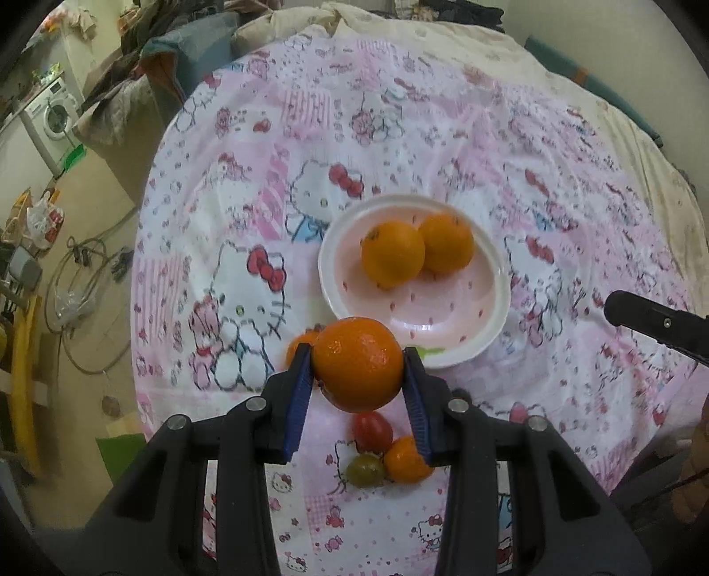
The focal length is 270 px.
- How far does the camera sit from the bedsheet at pixel (248,177)?
- about 29.4 centimeters
- what depth is the orange at pixel (358,363) at
- about 10.1 centimeters
- What depth would a depth sensor at the camera report for the pink plate at pixel (443,319)?
- about 26.2 centimeters
- What distance separates the spot at pixel (423,389) from the camera?
- about 8.8 centimeters
- How far does the camera sit from the spot at pixel (192,120)?
- about 28.1 centimeters
